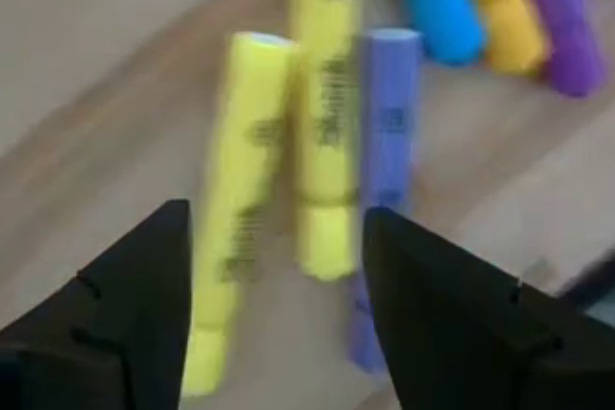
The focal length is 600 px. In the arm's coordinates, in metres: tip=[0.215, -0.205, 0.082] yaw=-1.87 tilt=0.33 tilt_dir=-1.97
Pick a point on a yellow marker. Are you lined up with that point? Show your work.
Yellow marker: pixel (255, 86)
Where the gripper would land: (183, 100)
Offset right in the picture ≈ 0.015 m
Offset up in the picture ≈ 0.009 m
Picture right, in the arm's axes = (cos(yaw), sin(yaw)) = (cos(-1.87), sin(-1.87)) = (-0.295, -0.956)
Picture up, in the arm's axes = (-sin(yaw), cos(yaw)) = (0.956, -0.295)
Move = offset right × picture right + offset up × picture up = 0.015 × (-0.295, -0.956) + 0.009 × (0.956, -0.295) = (0.004, -0.017) m
Goal = tip + move = (0.215, -0.205) + (0.004, -0.017) = (0.219, -0.222) m
Length of the move = √(0.004² + (-0.017)²) = 0.017 m
Lined up (within 0.02 m)? 0.017 < 0.02, so yes
